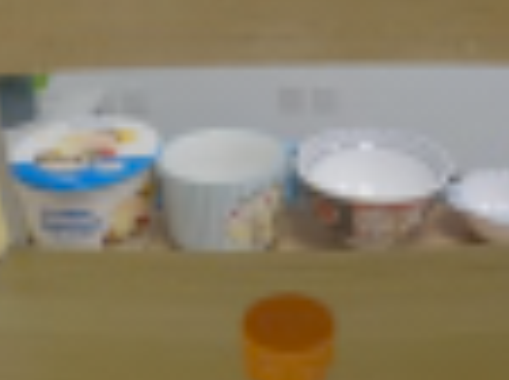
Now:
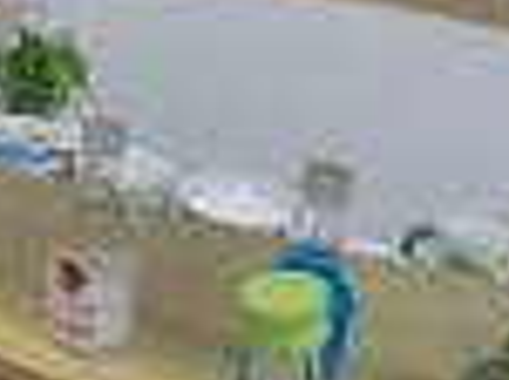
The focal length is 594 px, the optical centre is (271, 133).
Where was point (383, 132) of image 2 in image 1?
hidden
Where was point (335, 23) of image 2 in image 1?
out of view
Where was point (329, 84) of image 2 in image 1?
out of view
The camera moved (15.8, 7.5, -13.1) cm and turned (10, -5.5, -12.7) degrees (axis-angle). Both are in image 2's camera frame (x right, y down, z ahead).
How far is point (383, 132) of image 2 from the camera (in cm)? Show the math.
Same point in image 1: hidden, so can't triangulate
Estimated depth ~ 201.5 cm
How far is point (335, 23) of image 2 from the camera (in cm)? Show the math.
Same point in image 1: out of view, so can't triangulate
Estimated depth ~ 196.6 cm
